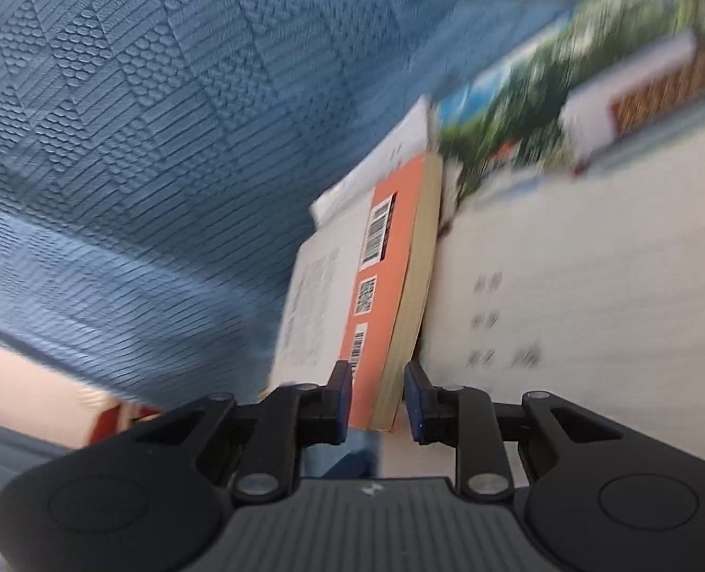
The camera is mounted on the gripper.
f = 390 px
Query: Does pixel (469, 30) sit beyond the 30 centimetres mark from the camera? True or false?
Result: False.
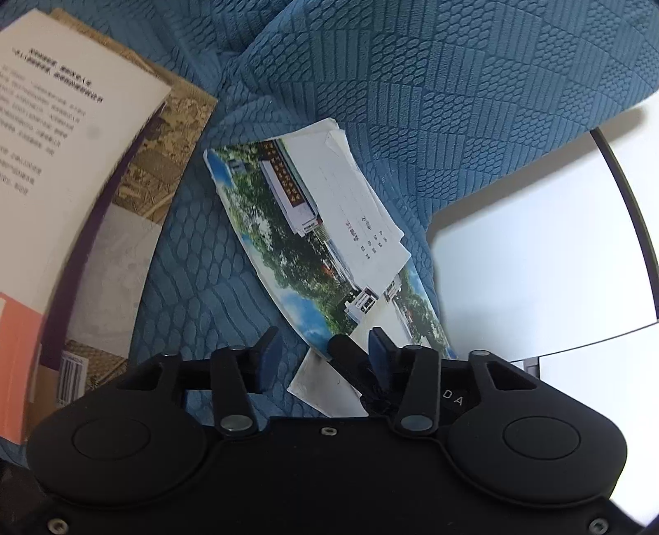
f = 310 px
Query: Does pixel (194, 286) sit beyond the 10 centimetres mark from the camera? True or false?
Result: True.
